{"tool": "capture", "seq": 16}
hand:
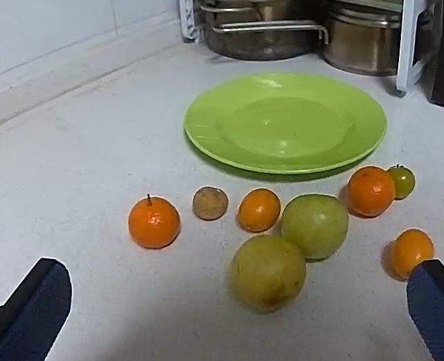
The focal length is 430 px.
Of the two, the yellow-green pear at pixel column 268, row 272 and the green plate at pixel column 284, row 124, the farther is the green plate.
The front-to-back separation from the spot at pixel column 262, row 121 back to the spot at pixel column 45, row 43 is 0.08 meters.
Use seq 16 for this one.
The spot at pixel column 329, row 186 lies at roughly 0.38 meters from the camera.
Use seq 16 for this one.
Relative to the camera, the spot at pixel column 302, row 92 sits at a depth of 0.52 meters.
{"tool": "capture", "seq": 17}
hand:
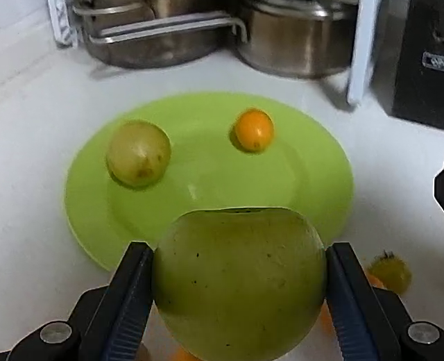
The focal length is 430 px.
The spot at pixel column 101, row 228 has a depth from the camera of 0.29 meters.
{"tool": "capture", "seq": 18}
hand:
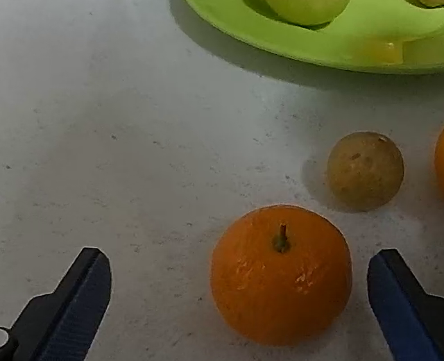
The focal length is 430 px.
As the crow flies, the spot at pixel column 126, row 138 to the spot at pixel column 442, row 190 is 0.13 meters.
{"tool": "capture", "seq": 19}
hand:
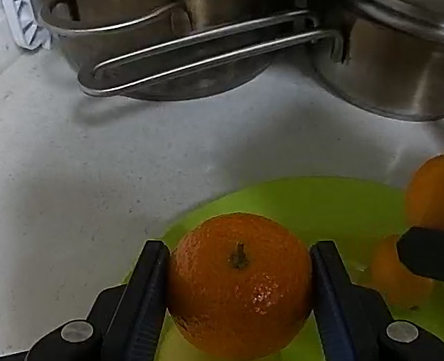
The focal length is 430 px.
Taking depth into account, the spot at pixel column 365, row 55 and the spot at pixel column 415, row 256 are 0.17 meters apart.
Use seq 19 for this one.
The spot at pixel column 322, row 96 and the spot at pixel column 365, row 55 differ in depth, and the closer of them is the spot at pixel column 365, row 55.
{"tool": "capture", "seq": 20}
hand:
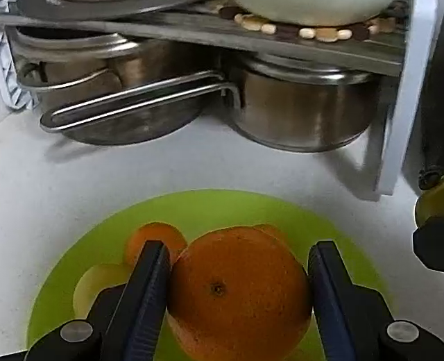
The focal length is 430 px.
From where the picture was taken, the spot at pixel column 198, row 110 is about 0.42 meters away.
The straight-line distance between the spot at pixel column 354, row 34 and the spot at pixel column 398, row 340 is 0.24 meters.
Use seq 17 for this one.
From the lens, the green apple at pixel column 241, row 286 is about 0.10 meters away.
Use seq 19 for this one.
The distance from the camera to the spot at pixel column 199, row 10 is 0.23 meters.
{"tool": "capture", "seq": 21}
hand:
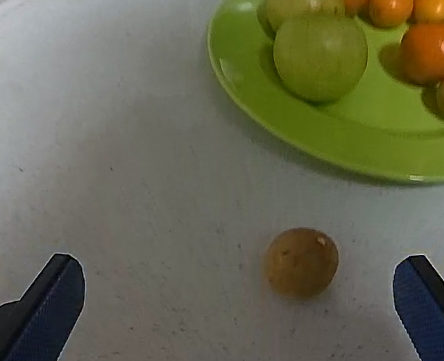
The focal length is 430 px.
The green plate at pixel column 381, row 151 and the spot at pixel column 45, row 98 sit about 0.20 meters from each other.
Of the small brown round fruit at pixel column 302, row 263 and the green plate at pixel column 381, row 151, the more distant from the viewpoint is the green plate.
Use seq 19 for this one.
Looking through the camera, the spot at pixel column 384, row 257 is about 0.19 meters away.
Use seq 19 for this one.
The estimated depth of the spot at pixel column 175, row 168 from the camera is 0.27 meters.
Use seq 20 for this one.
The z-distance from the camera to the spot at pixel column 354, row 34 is 0.27 meters.
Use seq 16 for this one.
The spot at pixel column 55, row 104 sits 0.57 meters from the camera.
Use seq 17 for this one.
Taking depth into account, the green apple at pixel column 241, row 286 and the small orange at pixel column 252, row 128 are 0.26 meters apart.
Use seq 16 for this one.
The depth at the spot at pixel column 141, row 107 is 0.54 meters.
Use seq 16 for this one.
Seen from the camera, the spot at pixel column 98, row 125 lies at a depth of 0.51 meters.
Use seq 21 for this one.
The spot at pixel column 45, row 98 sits 0.25 meters from the camera.
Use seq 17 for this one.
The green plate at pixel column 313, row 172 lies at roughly 0.33 meters from the camera.
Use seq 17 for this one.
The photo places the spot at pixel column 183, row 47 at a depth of 0.47 meters.
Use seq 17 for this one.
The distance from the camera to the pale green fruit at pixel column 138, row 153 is 0.31 meters.
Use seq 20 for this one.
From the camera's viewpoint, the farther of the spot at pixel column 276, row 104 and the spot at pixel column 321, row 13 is the spot at pixel column 276, row 104.
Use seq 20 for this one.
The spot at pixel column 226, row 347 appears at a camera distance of 0.10 meters.
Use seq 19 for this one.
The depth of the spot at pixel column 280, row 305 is 0.10 meters.
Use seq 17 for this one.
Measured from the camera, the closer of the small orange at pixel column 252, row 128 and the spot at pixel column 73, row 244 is the spot at pixel column 73, row 244.
